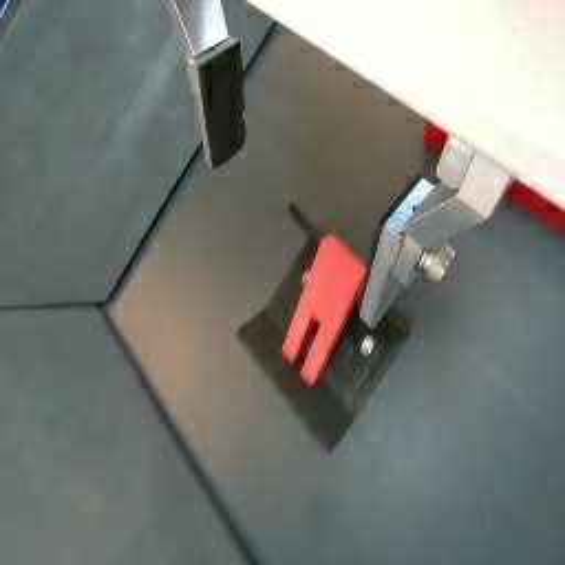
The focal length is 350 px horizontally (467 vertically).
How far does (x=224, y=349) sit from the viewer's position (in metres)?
0.376

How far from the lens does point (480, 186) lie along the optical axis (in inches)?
3.29

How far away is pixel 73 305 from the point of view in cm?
43.5

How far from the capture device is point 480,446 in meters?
0.283

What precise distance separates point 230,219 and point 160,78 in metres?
0.145

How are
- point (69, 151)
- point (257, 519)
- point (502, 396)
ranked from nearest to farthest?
point (502, 396) < point (257, 519) < point (69, 151)

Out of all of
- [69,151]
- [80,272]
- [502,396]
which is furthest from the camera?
[80,272]

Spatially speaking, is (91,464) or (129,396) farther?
(129,396)

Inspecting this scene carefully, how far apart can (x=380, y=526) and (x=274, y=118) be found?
329 millimetres

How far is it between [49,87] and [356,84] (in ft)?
1.084

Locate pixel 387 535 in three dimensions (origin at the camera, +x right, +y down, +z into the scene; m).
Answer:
(0.097, 0.166, 0.298)

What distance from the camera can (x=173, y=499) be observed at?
0.342 m

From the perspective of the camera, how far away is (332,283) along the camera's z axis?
0.905ft

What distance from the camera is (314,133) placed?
37.2 centimetres

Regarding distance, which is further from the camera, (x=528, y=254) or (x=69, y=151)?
(x=69, y=151)

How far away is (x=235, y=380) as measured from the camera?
367mm

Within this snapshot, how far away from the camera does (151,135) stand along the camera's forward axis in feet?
1.316

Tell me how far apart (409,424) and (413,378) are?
0.101ft

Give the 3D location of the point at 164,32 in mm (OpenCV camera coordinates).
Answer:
(-124, -209, 379)

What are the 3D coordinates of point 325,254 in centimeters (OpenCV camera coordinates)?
(3.9, -1.6, 27.4)

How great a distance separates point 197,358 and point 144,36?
274mm

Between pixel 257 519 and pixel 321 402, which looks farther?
pixel 257 519

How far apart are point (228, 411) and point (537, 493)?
27.3 cm
